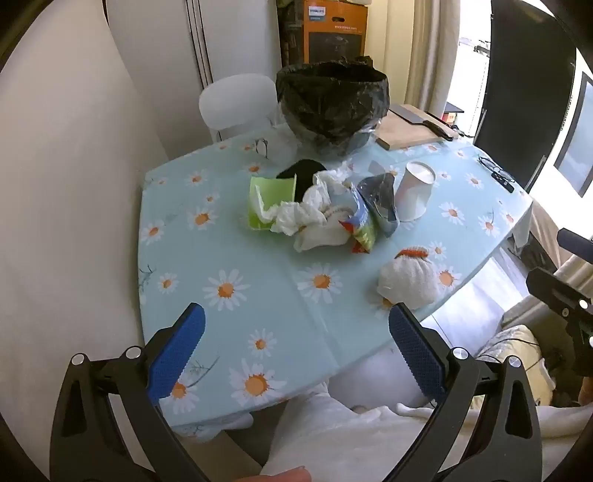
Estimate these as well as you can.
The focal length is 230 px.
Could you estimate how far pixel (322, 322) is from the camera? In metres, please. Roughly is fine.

roughly 0.27 metres

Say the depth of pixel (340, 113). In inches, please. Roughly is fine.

roughly 14 inches

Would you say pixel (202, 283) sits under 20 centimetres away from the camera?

no

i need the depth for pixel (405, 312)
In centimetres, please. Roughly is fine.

roughly 10 centimetres

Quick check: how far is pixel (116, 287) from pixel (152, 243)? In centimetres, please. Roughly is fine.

roughly 11 centimetres

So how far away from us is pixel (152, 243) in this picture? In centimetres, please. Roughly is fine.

roughly 36 centimetres

